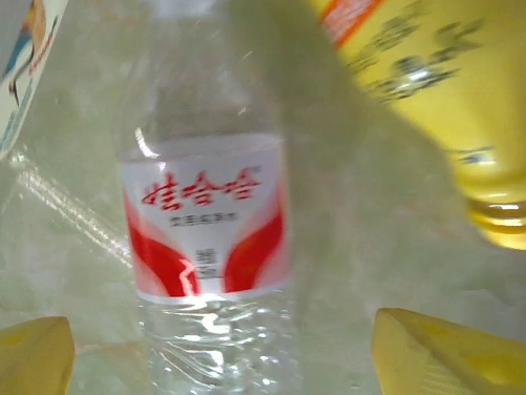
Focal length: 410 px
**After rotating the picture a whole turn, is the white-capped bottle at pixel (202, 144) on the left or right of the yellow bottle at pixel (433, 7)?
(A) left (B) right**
(A)

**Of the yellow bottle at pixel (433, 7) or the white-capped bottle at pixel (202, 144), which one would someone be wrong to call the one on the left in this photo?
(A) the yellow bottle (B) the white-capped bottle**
(A)

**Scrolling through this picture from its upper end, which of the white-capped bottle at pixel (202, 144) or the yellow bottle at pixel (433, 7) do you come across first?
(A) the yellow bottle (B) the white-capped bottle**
(A)

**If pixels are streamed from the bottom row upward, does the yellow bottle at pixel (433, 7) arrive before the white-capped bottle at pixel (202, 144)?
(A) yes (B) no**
(B)

